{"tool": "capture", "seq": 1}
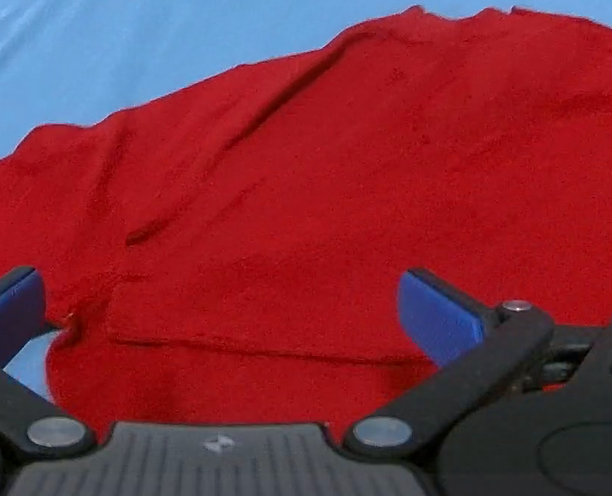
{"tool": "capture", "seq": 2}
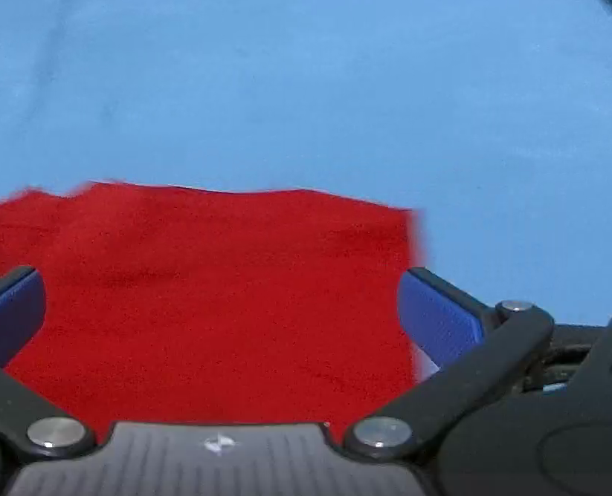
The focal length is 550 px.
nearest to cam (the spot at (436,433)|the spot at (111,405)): the spot at (436,433)
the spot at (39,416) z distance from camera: 2.5 inches
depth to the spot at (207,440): 2.4 inches
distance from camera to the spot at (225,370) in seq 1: 8.7 inches
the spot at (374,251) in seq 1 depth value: 9.9 inches
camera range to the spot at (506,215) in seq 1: 10.1 inches
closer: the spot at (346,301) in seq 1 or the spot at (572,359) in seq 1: the spot at (572,359) in seq 1
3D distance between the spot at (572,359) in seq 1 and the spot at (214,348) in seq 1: 6.4 inches
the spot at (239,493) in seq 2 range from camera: 2.2 inches
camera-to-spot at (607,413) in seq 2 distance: 2.6 inches
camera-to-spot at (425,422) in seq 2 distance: 2.7 inches
